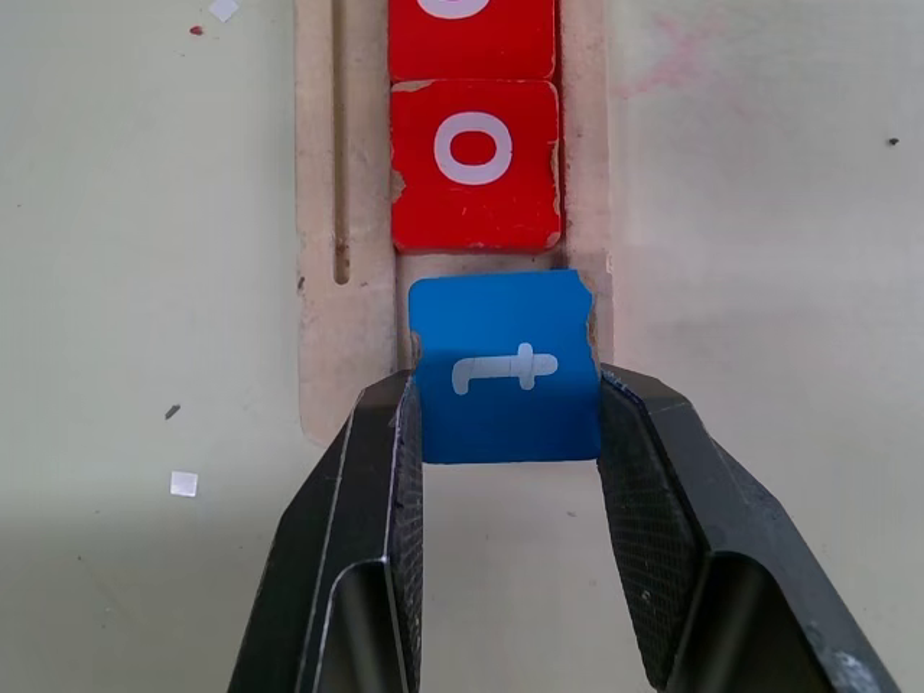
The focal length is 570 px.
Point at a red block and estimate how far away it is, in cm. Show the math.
Location: (472, 143)
Endpoints: (476, 81), (476, 249)
Size in the image = 249 - 81 = 168 px
True size ≈ 2.9 cm
Depth = focal length · true size / size in the image = 570 · 2.9 / 168 = 9.8 cm
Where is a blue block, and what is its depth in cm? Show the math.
Location: (508, 378)
Endpoints: (500, 274), (511, 461)
Size in the image = √((511 - 500)² + (461 - 274)²) = 187 px
True size ≈ 3.0 cm
Depth = focal length · true size / size in the image = 570 · 3.0 / 187 = 9.1 cm
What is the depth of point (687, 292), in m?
0.107
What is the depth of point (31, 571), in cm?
10.7
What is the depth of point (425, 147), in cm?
9.9
